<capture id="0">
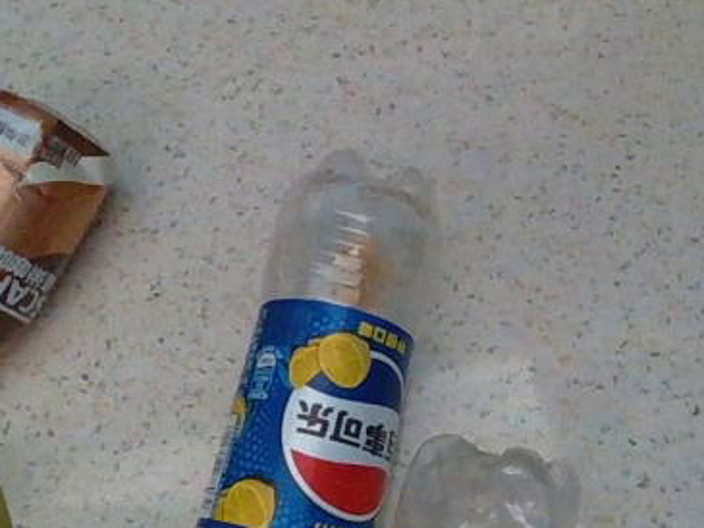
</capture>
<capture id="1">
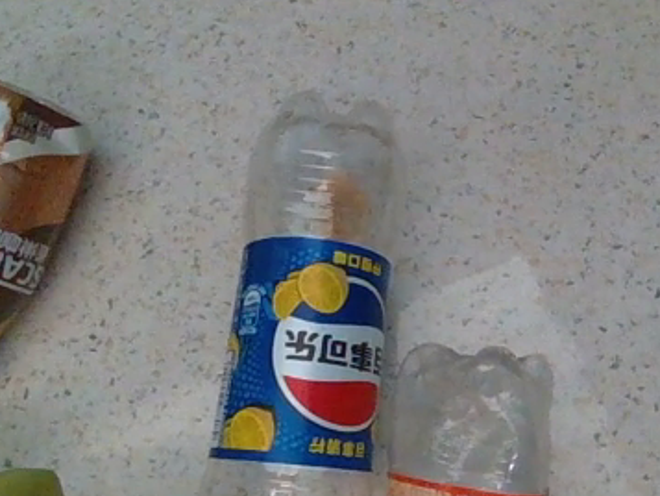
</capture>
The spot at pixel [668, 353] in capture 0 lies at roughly 0.30 metres from the camera.
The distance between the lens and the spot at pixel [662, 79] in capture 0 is 0.35 metres.
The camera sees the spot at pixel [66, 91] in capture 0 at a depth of 0.37 metres.
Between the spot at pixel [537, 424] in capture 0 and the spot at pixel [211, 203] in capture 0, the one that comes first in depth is the spot at pixel [537, 424] in capture 0.
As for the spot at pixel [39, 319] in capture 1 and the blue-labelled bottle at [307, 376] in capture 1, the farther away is the spot at pixel [39, 319] in capture 1.
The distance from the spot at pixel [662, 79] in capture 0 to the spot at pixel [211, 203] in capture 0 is 0.22 metres.
